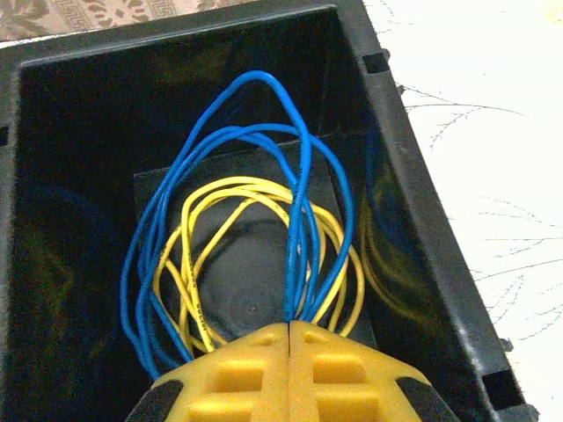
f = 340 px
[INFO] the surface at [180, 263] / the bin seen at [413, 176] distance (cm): 11.1
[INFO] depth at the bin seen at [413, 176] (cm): 9.0
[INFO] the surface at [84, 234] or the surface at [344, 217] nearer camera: surface at [84, 234]
